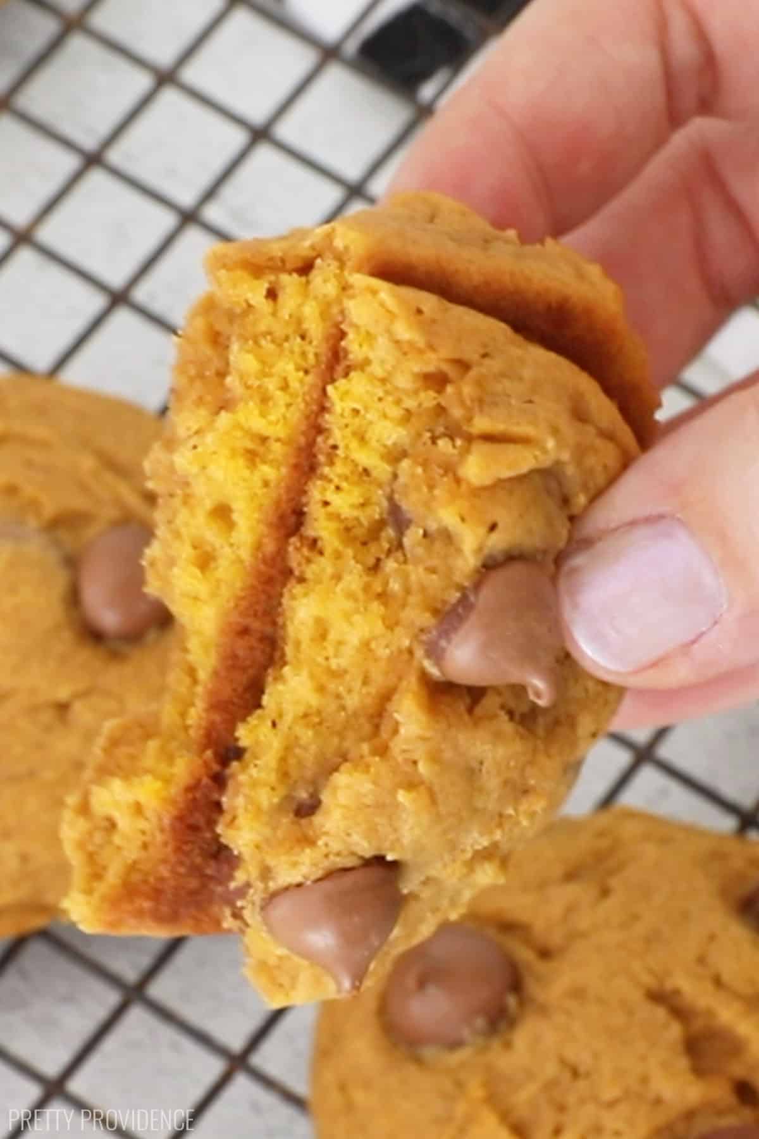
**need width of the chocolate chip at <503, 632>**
11 millimetres

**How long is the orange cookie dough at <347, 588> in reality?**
62 millimetres

